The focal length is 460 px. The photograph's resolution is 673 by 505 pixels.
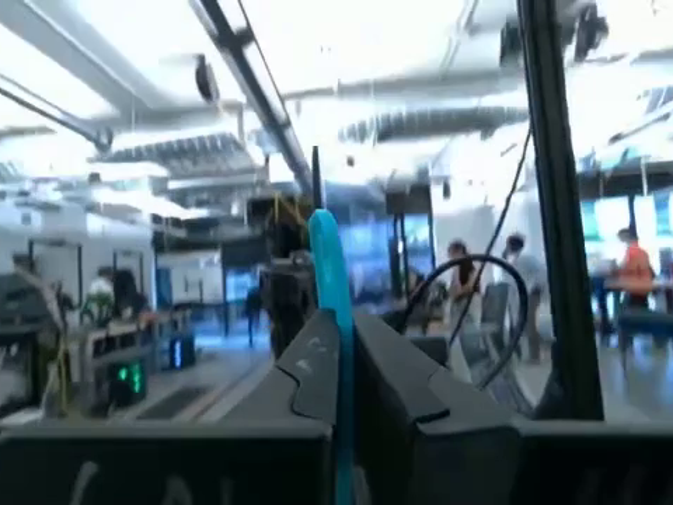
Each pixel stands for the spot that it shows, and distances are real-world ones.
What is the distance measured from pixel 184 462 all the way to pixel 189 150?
16.402 ft

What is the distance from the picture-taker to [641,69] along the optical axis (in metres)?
3.844

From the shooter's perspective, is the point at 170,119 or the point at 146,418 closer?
the point at 146,418

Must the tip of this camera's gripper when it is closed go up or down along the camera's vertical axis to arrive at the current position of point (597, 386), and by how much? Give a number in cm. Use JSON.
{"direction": "down", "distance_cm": 13.5}

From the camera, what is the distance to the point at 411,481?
61 mm

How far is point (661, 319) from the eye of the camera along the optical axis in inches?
181.93

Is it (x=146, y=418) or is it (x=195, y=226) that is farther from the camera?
(x=195, y=226)

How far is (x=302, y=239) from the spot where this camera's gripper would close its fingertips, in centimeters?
105.3

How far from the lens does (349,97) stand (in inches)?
169.74

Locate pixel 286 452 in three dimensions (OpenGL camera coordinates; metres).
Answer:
(-0.004, -0.016, -0.035)

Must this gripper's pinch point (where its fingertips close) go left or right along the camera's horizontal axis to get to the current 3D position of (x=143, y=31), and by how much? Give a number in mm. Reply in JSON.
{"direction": "left", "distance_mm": 1413}

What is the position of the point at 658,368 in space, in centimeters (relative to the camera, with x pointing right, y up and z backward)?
(317.6, -115.1, -475.4)

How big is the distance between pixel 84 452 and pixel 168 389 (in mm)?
5293

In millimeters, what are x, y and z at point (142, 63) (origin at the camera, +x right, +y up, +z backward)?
(-1587, 1539, -3575)

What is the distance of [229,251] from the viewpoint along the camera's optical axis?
5.676 metres

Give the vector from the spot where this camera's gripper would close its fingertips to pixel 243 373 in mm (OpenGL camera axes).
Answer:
(-1099, -1398, -5110)

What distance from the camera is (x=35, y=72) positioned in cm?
350.1

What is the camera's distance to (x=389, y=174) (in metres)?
5.260

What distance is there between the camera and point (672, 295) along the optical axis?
15.082 ft

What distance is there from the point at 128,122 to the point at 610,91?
173.98 inches

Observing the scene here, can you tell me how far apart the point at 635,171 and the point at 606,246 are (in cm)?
85.0

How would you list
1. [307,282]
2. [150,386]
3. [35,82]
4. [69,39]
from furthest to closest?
[150,386], [35,82], [69,39], [307,282]

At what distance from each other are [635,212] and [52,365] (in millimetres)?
6028

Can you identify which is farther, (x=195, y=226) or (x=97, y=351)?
(x=195, y=226)

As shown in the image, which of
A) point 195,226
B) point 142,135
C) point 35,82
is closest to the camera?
point 35,82

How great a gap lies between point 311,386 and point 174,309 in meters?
5.773

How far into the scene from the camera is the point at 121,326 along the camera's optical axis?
479.4cm
